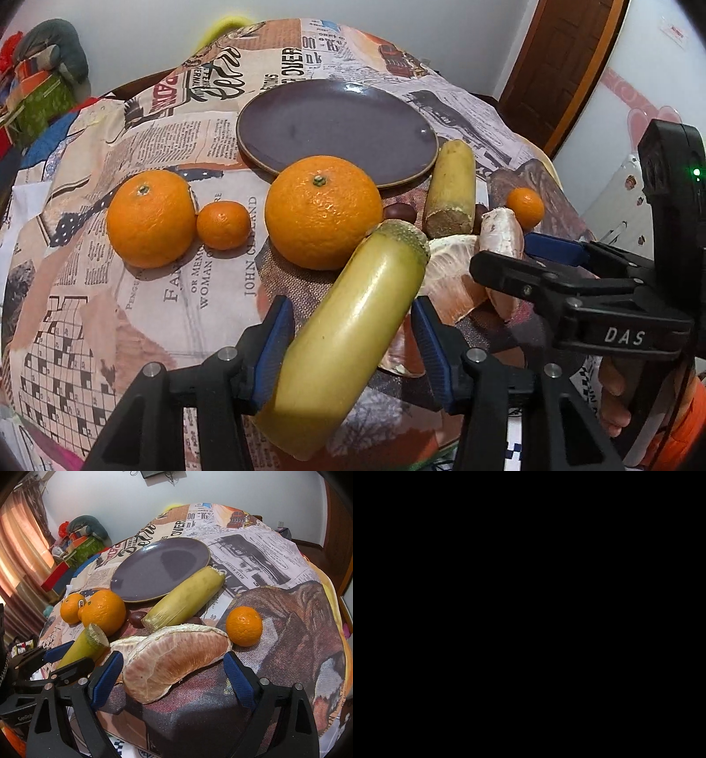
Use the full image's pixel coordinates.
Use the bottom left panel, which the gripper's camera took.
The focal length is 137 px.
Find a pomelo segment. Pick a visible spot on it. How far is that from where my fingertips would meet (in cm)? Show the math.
Where the fingertips would meet: pixel (173, 655), depth ≈ 12.9 cm
Pomelo segment: pixel (174, 665), depth ≈ 10.0 cm
Forward = object depth − fingertip depth = 10.0 − 12.9 = -2.9 cm
Right of the fingertips ≈ 0.0 cm
Down from the fingertips ≈ 0.0 cm
Straight-line distance = √(forward² + right² + down²) = √((-2.9)² + 0.0² + 0.0²) = 2.9 cm
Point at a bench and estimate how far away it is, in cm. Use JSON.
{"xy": [275, 626], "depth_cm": 11.7}
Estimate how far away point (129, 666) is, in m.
0.096
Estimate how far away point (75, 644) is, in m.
0.121
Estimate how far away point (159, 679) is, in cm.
9.8
